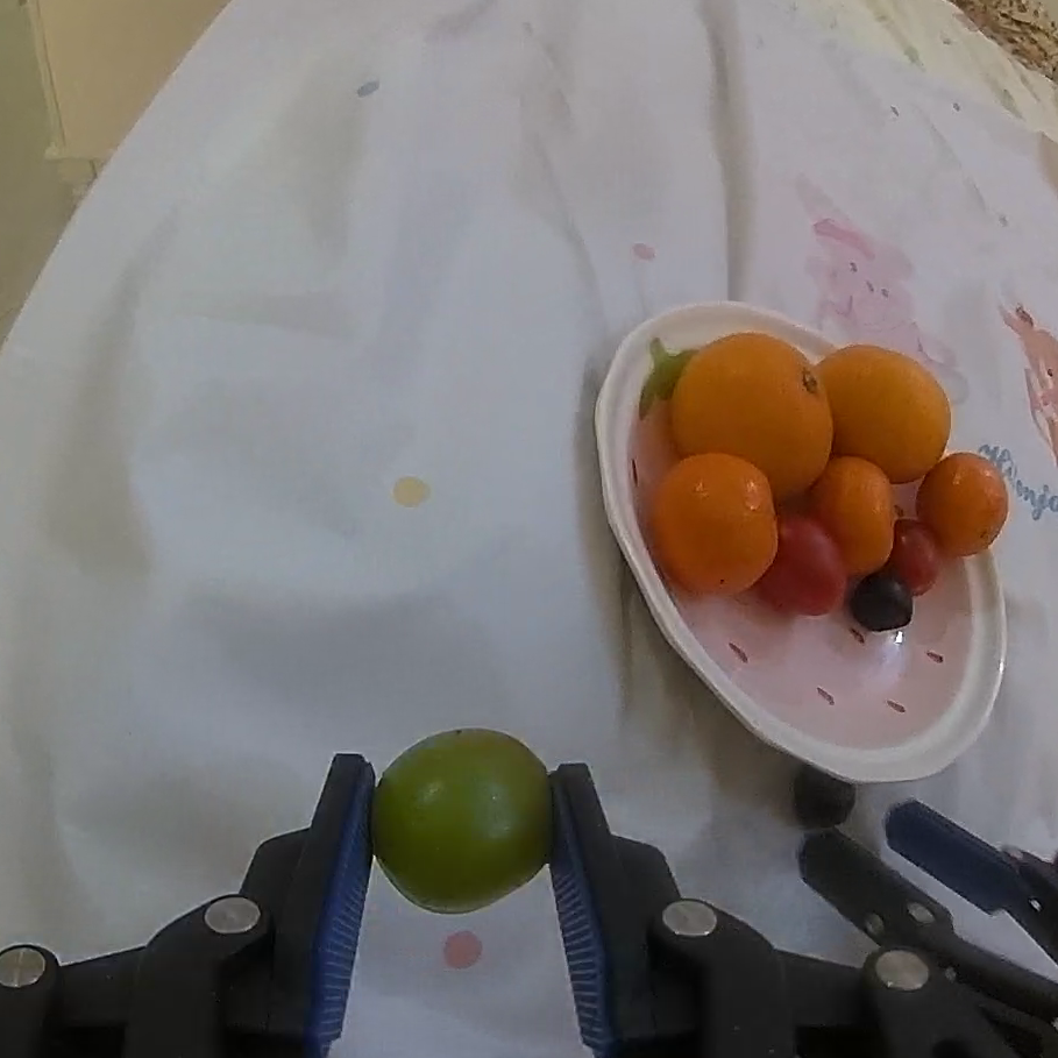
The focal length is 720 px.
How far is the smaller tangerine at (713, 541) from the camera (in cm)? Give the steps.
Real size: about 4.3 cm
Opposite edges: (713, 454), (713, 594)
Apparent size = 594 - 454 = 140 px
Distance = focal length * real size / apparent size = 720 * 4.3 / 140 = 22.1 cm
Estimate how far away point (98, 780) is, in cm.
15.3
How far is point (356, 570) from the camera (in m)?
0.185
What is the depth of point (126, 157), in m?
0.234
